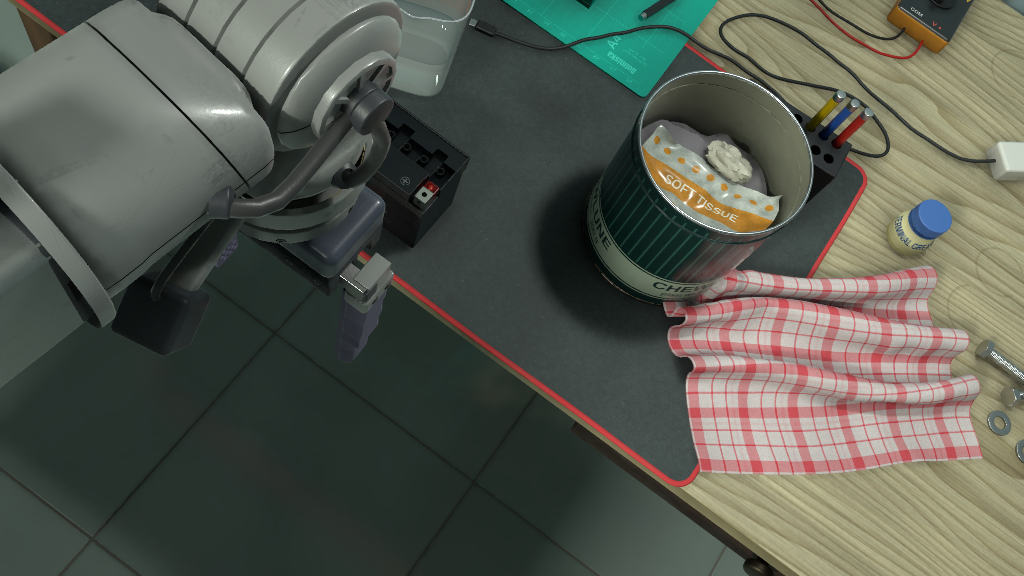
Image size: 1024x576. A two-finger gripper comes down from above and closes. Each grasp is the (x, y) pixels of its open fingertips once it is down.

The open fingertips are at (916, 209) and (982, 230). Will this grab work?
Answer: No

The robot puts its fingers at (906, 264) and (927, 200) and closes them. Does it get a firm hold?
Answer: Yes

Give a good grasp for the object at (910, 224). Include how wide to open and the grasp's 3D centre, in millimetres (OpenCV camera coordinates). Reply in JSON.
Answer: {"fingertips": [[893, 205], [934, 256]], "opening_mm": 63, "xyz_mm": [393, -56, 925]}

